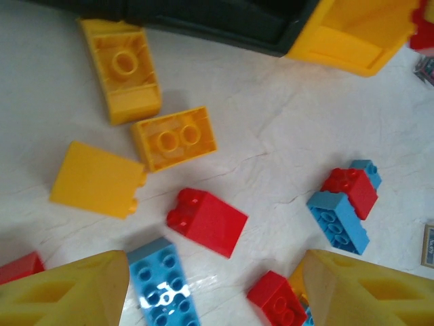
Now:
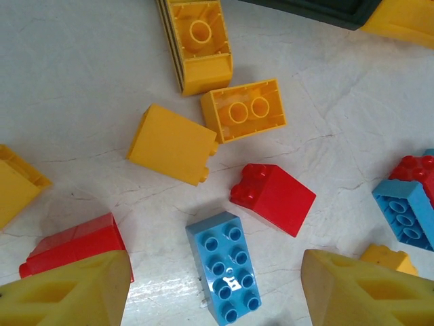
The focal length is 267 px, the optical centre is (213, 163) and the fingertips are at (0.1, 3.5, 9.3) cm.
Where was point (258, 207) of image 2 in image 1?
[190, 233]
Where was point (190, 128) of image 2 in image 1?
[114, 162]
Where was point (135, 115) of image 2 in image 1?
[59, 147]
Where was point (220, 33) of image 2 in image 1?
[146, 64]
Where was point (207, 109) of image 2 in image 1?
[137, 138]
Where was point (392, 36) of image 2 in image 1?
[316, 62]
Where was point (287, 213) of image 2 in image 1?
[220, 237]
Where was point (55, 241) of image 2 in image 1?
out of view
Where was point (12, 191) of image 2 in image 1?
out of view
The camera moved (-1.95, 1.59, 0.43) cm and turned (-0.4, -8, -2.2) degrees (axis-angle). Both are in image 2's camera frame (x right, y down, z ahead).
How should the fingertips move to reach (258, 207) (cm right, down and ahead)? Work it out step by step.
Match in image 1: (190, 233)
Lens distortion: small
Corrected for the turn = (190, 233) rotated by (0.4, 8, 2.2) degrees = (225, 231)
Shift in x = 225 - 258 = -33 px
Pixels from centre = 225 - 213 = 12 px
Depth = (focal length * move right - pixels from centre * move ahead) / shift = (267 * (-1.95) - 12 * 0.43) / (-33) = (-520.65 - 5.16) / (-33) = -525.81 / (-33) = 15.9 cm
Right of the camera = (x - centre x) * depth / focal length = (258 - 213) * 15.9 / 267 = 2.7 cm
Down from the camera = (y - centre y) * depth / focal length = (207 - 163) * 15.9 / 267 = 2.6 cm
Offset = (right, down, depth) - fingertips = (2.7, 2.6, 15.9) - (0.1, 3.5, 9.3) = (2.6, -0.9, 6.6) cm
Between the fingers? no
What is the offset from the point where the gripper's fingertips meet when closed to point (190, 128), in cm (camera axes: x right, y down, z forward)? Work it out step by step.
Match in image 1: (114, 162)
Lens distortion: small
Corrected for the turn = (114, 162) rotated by (0.4, 8, 2.2) degrees = (155, 157)
Shift in x = 155 - 190 = -35 px
Pixels from centre = 155 - 213 = -58 px
Depth = (focal length * move right - pixels from centre * move ahead) / shift = (267 * (-1.95) - (-58) * 0.43) / (-35) = (-520.65 - (-24.94)) / (-35) = -495.71 / (-35) = 14.2 cm
Right of the camera = (x - centre x) * depth / focal length = (190 - 213) * 14.2 / 267 = -1.2 cm
Down from the camera = (y - centre y) * depth / focal length = (128 - 163) * 14.2 / 267 = -1.9 cm
Offset = (right, down, depth) - fingertips = (-1.2, -1.9, 14.2) - (0.1, 3.5, 9.3) = (-1.3, -5.4, 4.9) cm
Between the fingers? no
